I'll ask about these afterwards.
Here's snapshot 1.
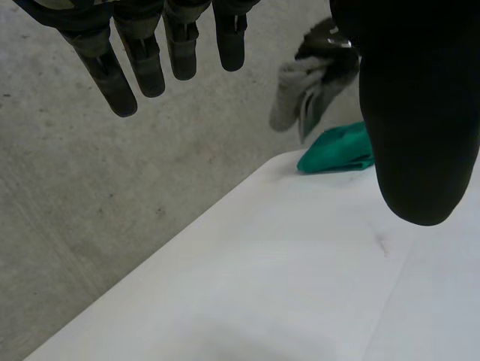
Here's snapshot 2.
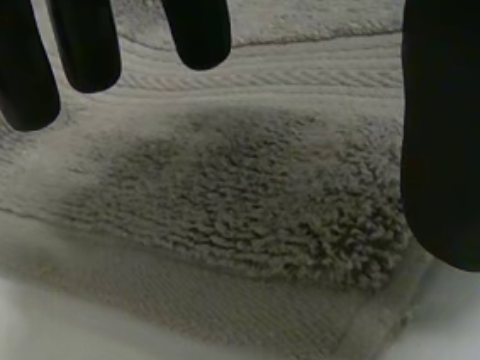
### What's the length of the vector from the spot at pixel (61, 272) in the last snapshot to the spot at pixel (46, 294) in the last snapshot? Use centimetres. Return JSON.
{"result_cm": 0.8}

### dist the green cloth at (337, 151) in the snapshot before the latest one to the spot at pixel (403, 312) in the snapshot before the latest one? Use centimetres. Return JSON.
{"result_cm": 36.1}

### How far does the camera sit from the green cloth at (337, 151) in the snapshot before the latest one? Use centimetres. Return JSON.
{"result_cm": 57.8}

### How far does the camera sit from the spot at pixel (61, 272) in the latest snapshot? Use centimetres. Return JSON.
{"result_cm": 17.1}

